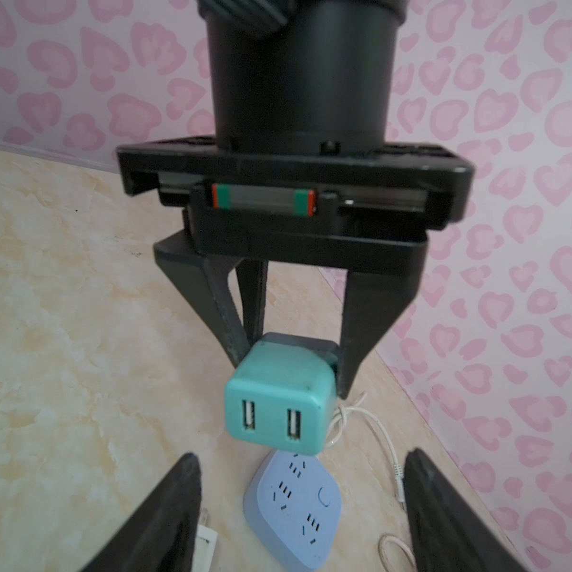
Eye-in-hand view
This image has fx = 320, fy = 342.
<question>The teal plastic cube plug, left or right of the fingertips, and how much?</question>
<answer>left by 10 mm</answer>
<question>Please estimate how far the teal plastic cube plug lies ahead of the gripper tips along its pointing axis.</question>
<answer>about 29 mm</answer>
